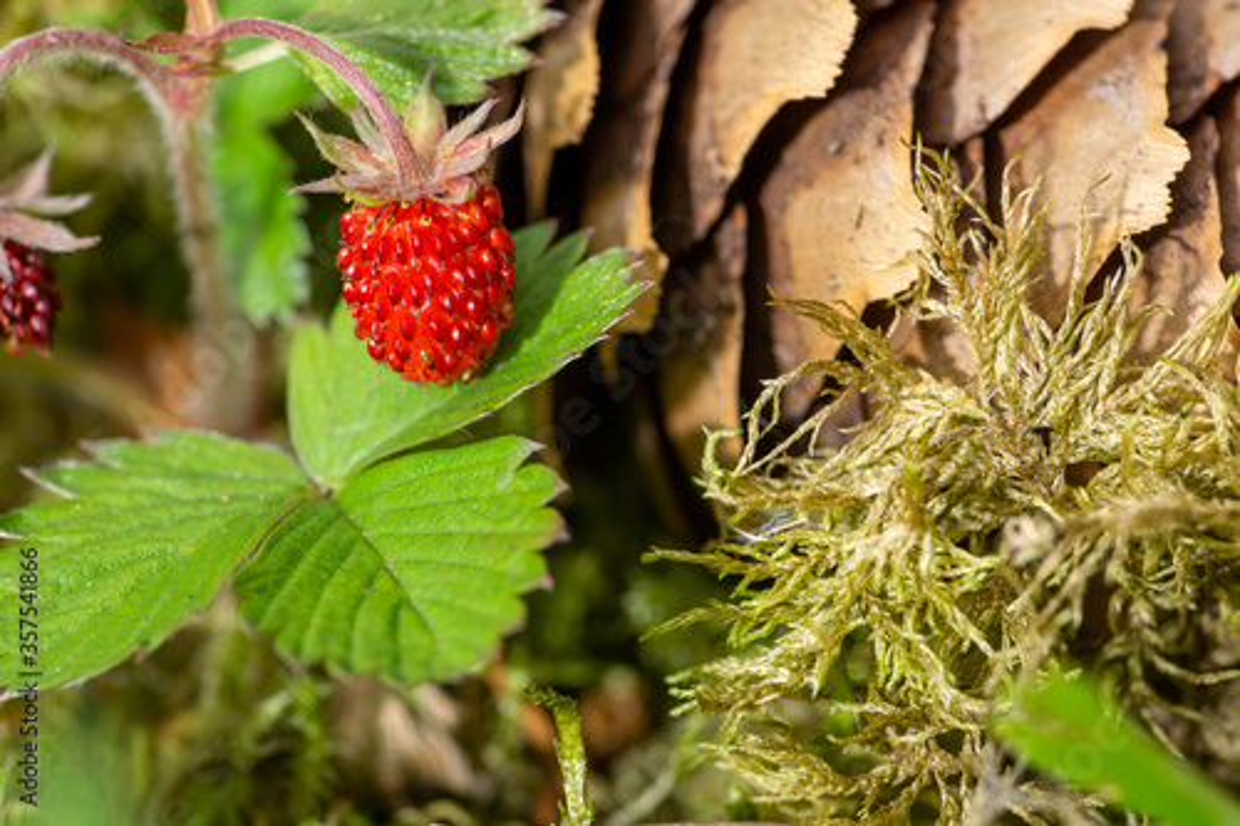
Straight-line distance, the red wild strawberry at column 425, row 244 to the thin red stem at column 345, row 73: 1 centimeter.
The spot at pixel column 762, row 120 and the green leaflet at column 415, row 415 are 3 centimeters apart.
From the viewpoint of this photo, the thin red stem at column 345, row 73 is 10 centimeters away.
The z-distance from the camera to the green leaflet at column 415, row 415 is 11 centimeters.
